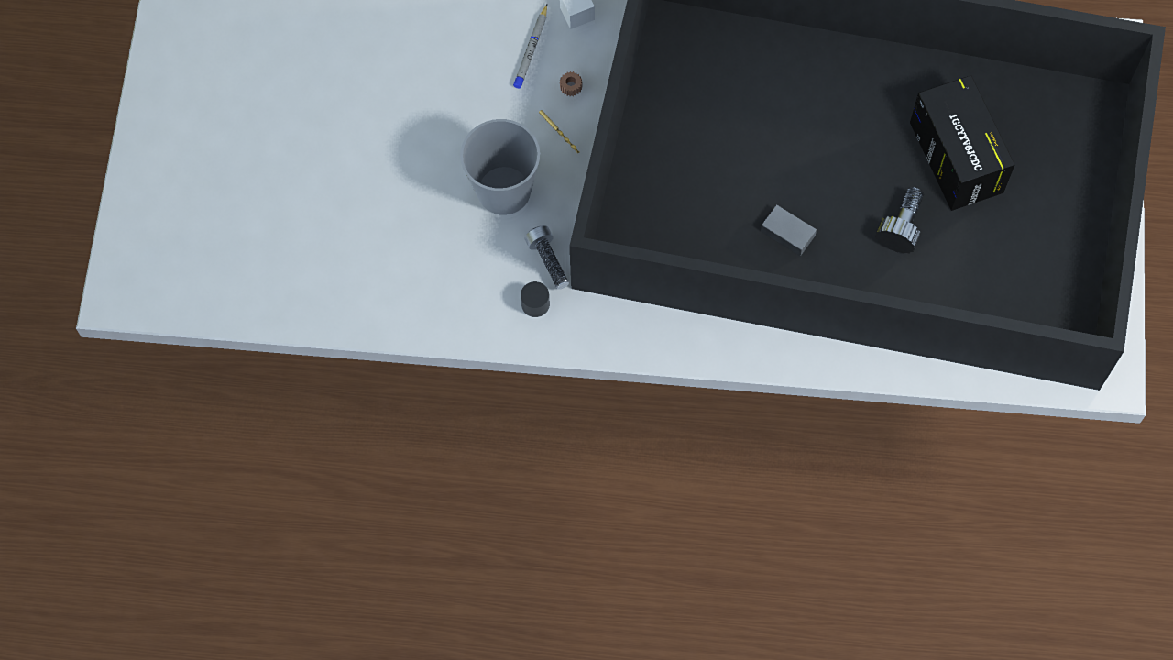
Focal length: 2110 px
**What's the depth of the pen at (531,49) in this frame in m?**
2.50 m

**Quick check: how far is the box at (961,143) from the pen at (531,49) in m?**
0.52 m

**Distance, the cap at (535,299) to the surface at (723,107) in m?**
0.33 m

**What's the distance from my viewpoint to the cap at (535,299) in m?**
2.36 m

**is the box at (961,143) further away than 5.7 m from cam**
No

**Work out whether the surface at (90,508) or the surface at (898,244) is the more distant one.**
The surface at (90,508)

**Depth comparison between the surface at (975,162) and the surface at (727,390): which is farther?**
The surface at (727,390)

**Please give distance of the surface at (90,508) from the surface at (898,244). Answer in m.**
1.39 m

